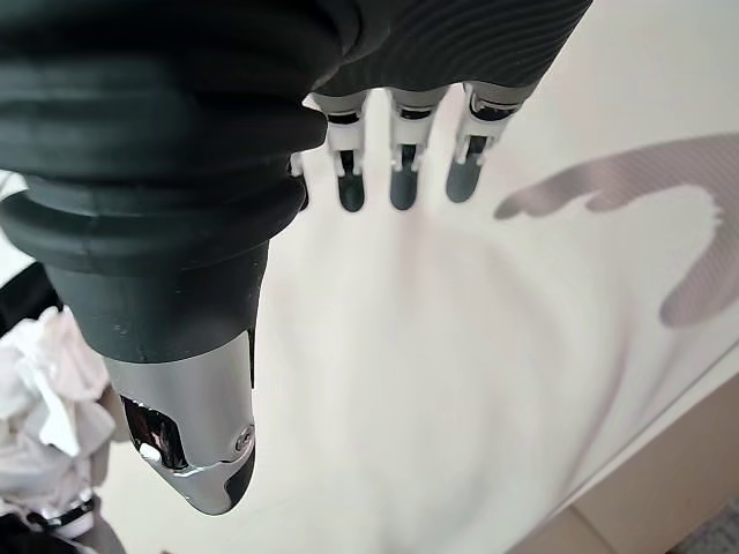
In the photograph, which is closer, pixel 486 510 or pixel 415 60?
pixel 415 60

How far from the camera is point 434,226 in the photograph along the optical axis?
261 mm

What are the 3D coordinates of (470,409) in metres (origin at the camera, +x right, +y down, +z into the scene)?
(0.079, 0.077, 0.244)

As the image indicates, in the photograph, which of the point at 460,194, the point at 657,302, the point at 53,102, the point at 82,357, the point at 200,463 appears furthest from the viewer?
the point at 82,357

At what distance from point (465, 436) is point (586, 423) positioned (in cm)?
8.8

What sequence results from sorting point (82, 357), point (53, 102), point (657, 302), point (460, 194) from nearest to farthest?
point (53, 102) → point (460, 194) → point (657, 302) → point (82, 357)

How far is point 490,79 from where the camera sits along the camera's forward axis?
0.094 m

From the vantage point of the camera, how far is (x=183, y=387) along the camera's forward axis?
0.212 feet

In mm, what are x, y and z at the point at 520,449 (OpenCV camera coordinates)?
(116, 107, 252)

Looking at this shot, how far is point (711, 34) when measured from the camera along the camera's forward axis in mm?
222

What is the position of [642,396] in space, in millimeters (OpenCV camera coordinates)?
(211, 74, 264)

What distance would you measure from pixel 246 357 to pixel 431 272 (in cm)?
20.0

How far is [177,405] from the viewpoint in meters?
0.067

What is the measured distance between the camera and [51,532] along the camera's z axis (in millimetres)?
275

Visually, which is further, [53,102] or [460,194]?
[460,194]

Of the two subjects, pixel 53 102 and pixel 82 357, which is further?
pixel 82 357

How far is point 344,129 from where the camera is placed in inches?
5.20

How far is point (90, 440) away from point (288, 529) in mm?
176

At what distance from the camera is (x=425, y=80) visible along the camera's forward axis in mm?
95

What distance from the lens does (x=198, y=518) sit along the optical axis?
265 millimetres

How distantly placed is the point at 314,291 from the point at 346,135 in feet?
0.505

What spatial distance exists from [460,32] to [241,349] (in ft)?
0.256

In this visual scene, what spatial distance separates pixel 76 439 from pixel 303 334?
0.641 feet
